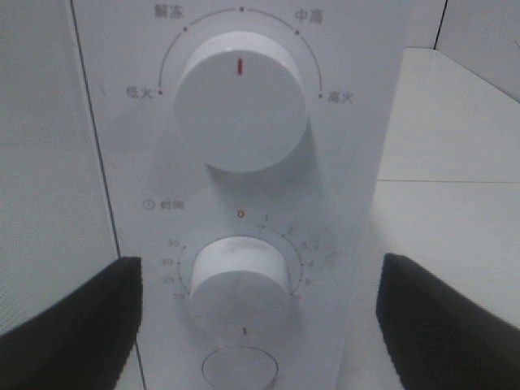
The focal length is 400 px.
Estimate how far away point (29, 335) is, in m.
0.076
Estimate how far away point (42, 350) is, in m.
0.071
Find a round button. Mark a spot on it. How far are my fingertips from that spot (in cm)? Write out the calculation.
Where the fingertips would meet: pixel (260, 284), depth ≈ 12.0 cm
Round button: pixel (240, 110), depth ≈ 10.8 cm
Forward = object depth − fingertip depth = 10.8 − 12.0 = -1.2 cm
Right of the fingertips ≈ -0.5 cm
Down from the fingertips ≈ -5.0 cm
Total distance = √(forward² + right² + down²) = √((-1.2)² + (-0.5)² + (-5.0)²) = 5.2 cm
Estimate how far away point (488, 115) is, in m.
0.593
